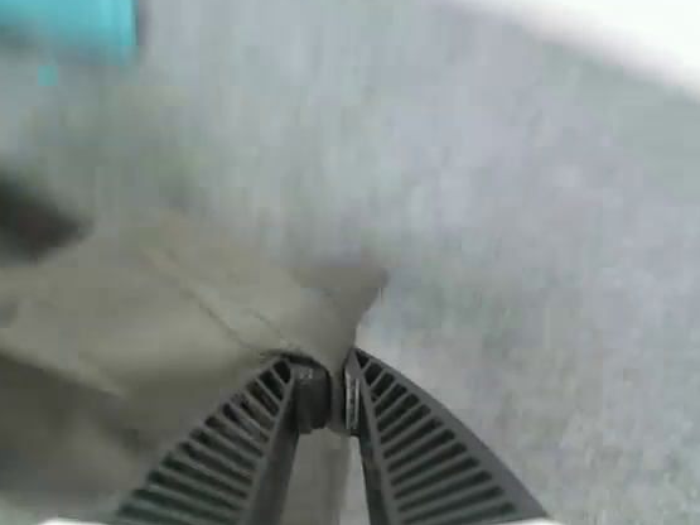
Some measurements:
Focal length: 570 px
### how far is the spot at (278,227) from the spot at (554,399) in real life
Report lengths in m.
About 0.215 m.

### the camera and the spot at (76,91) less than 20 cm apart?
No.

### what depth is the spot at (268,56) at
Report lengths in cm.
About 39.8 cm.

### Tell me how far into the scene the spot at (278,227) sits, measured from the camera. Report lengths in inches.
About 14.5 in.

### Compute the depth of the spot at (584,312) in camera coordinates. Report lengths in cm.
About 39.4 cm.

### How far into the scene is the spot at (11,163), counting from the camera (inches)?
About 13.8 in.

